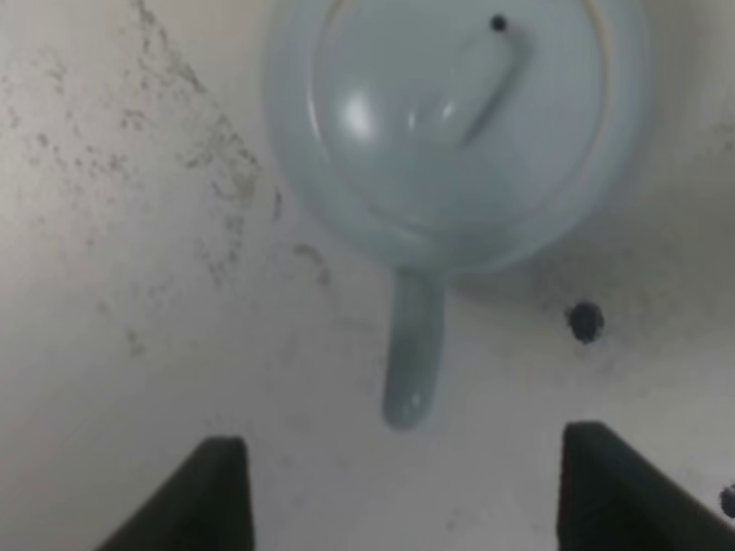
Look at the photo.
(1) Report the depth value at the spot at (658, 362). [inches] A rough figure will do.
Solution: That's 8 inches.
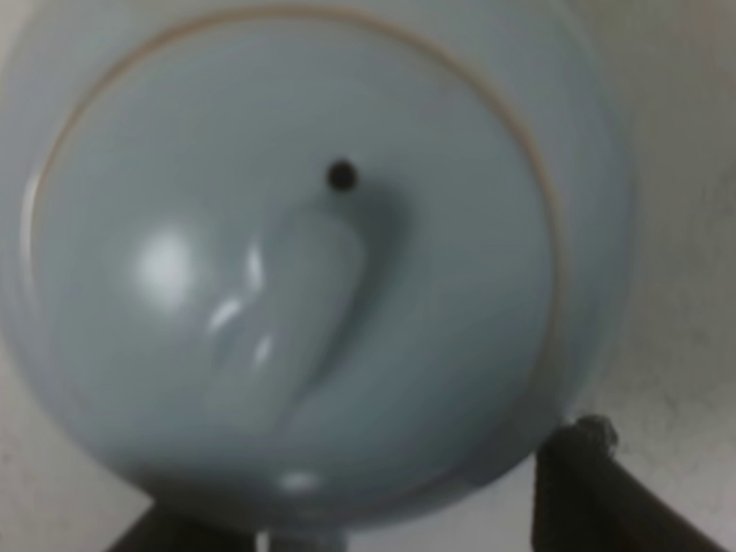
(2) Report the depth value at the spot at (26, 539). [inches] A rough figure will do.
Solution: That's 7 inches.
